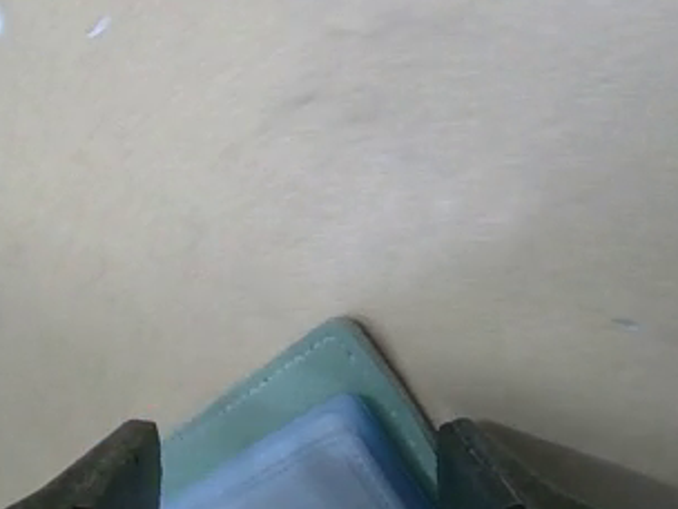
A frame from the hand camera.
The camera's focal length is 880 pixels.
Find which of the spot at (179, 30) and the spot at (603, 423) lies farther from the camera.
=> spot at (179, 30)
depth of the spot at (471, 27)
Measure in centimeters. Number only.
=> 12.7
depth of the spot at (605, 400)
Measure in centimeters. Number only.
=> 13.0
In terms of distance from the camera, does the spot at (429, 373) exceed the spot at (623, 260)? True or false?
=> True
